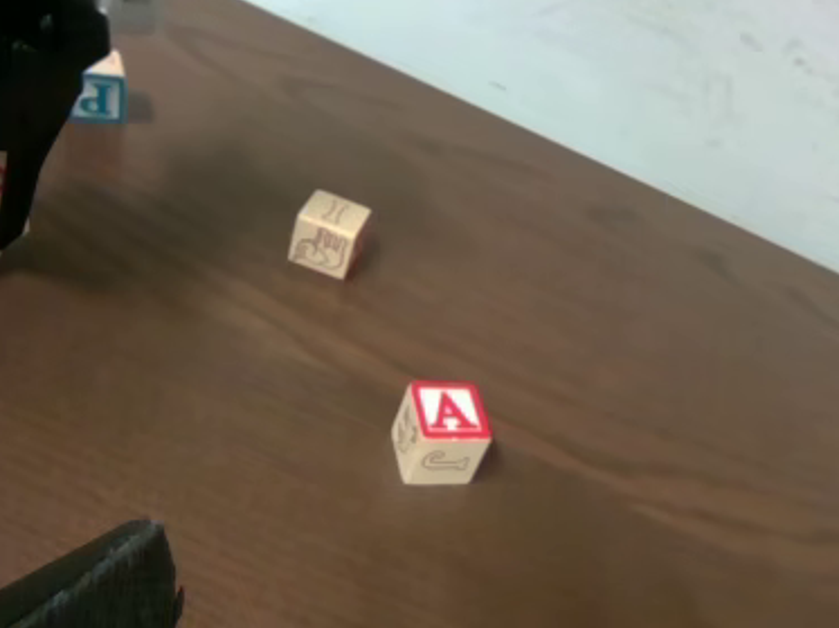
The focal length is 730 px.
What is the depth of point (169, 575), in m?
0.098
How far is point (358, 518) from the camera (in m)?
0.277
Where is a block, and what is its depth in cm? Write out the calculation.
Location: (441, 422)
Edges: (392, 433), (491, 433)
Size in pixels = 491 - 392 = 99 px
True size ≈ 4.2 cm
Depth = focal length · true size / size in pixels = 730 · 4.2 / 99 = 31.0 cm
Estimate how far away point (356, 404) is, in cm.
31.9
